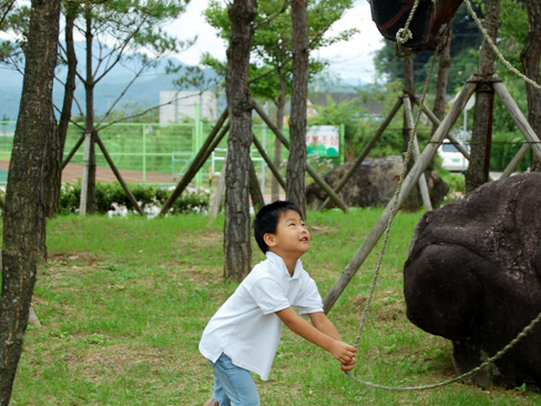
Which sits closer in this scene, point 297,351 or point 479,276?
point 479,276

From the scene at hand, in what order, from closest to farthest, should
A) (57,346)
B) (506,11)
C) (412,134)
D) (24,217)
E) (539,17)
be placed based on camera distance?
1. (24,217)
2. (412,134)
3. (57,346)
4. (539,17)
5. (506,11)

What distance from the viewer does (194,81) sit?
14.3m

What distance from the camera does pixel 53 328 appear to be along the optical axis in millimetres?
5869

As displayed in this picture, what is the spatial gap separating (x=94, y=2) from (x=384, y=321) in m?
3.39

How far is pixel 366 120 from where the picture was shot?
32131 millimetres

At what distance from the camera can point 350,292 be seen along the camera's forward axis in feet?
23.2

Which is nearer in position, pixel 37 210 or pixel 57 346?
pixel 37 210

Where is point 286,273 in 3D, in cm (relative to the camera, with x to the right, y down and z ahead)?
(7, 31, 325)

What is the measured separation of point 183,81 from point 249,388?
11728 mm

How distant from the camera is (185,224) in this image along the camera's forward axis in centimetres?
1122

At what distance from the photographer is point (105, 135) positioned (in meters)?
25.4

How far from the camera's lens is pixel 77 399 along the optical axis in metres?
4.38

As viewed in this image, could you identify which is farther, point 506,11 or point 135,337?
point 506,11

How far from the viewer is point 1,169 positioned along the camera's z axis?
24.4 m

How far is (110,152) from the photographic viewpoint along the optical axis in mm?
25742

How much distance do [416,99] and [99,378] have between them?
7.60 m

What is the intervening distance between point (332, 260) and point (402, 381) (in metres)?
4.00

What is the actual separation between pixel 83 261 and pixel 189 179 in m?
3.07

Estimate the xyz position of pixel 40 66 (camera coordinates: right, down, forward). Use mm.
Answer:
(-924, -550, 3008)

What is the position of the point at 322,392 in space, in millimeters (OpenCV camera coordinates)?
(313, 1148, 4521)

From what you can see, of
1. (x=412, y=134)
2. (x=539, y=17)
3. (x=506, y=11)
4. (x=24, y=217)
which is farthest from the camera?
(x=506, y=11)

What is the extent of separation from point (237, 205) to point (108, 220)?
189 inches
